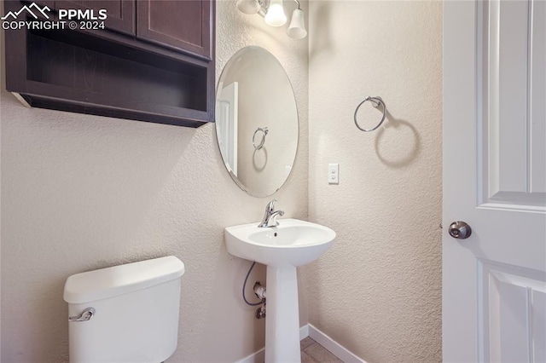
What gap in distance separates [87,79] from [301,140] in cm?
113

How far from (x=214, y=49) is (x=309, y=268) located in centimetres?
138

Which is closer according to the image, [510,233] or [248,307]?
[510,233]

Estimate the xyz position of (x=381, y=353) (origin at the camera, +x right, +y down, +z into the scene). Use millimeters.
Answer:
(561, 886, 1253)

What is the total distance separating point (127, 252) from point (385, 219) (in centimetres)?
121

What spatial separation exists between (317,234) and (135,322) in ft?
2.92

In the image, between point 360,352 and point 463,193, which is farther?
point 360,352

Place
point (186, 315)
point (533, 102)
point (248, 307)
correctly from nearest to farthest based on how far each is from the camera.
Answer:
point (533, 102) → point (186, 315) → point (248, 307)

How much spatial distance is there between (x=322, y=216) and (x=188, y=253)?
0.83m

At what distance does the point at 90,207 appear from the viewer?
950mm

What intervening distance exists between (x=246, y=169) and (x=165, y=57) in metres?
0.64

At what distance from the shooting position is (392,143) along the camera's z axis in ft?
3.93

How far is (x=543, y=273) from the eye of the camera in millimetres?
698

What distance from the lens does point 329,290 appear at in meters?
1.51

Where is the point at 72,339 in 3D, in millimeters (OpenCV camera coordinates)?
(-666, 525, 806)

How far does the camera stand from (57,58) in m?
0.87

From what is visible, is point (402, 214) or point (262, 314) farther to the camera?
point (262, 314)

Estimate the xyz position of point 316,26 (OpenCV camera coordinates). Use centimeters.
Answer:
(28, -100, 156)

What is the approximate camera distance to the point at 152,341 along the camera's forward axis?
0.93m

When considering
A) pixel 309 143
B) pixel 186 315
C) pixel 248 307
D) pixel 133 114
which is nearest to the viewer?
pixel 133 114

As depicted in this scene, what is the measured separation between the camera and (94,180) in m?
0.95

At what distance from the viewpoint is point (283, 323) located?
3.95 feet

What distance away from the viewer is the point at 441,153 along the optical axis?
3.39 feet
